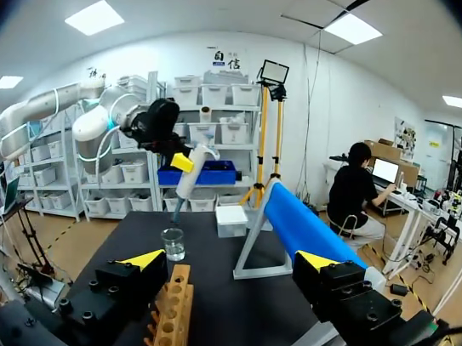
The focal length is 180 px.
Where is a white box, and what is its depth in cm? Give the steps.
Position in the image: (234, 133)
Opposite edges: (221, 133), (248, 133)
Apparent size = 248 - 221 = 27 px
True size ≈ 27.5 cm
Depth = focal length · true size / apparent size = 180 · 27.5 / 27 = 183.3 cm
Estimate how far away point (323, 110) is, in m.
2.299
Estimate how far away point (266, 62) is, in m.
1.321
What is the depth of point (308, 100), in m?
2.181
